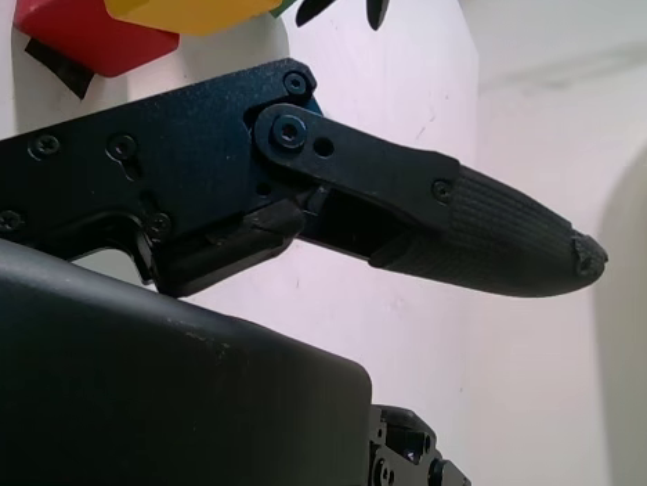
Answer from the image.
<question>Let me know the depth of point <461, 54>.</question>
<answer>It's roughly 0.764 meters from the lens.</answer>
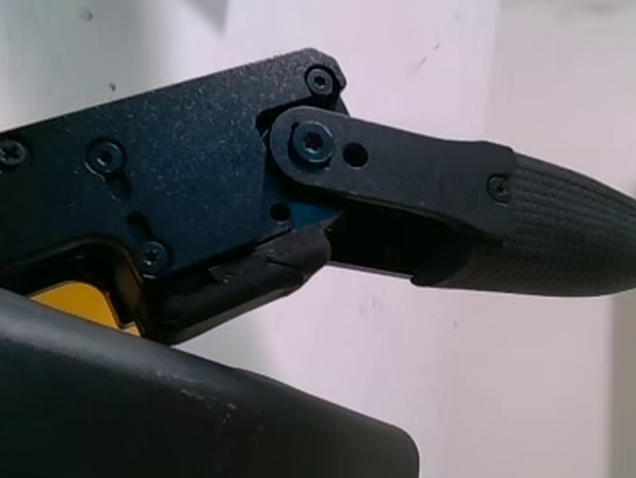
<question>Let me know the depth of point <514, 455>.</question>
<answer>It's roughly 0.625 meters from the lens.</answer>
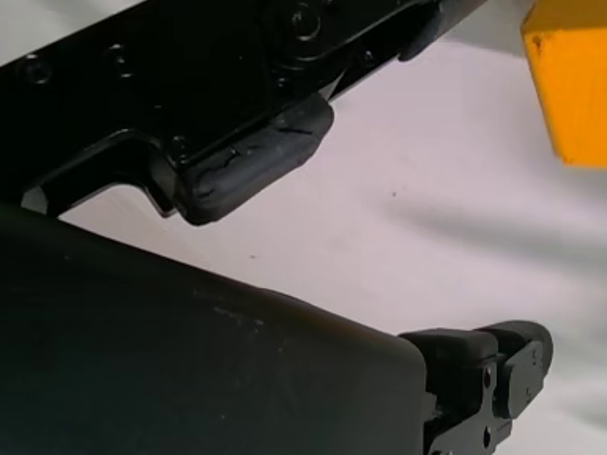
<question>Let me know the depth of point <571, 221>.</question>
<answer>It's roughly 0.254 meters from the lens.</answer>
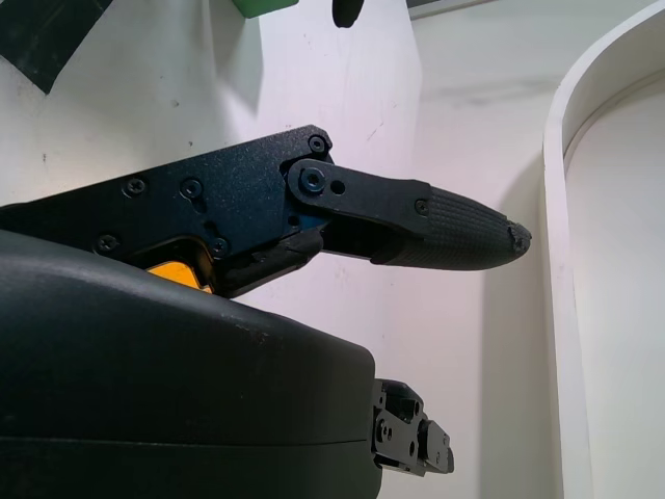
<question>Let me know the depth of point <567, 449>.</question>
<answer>It's roughly 0.431 meters from the lens.</answer>
